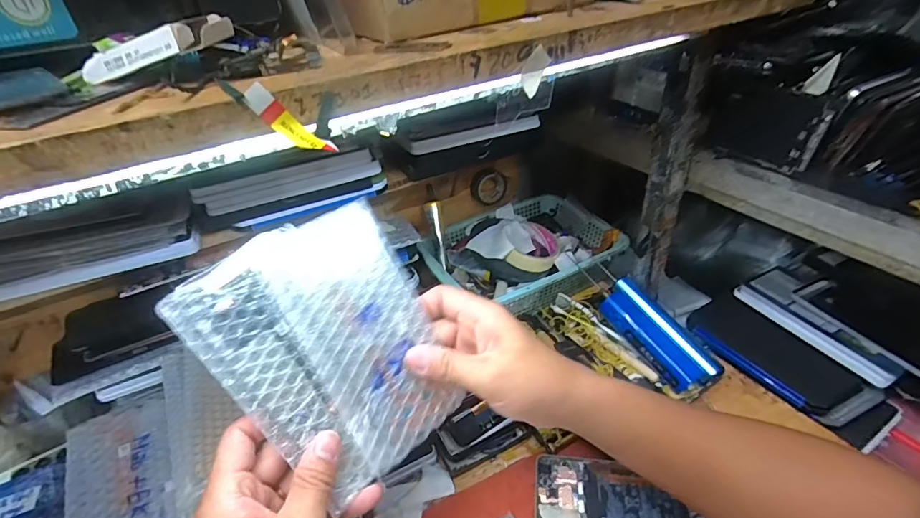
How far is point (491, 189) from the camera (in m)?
0.679
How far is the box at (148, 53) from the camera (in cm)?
19.9
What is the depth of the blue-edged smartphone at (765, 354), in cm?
54.6
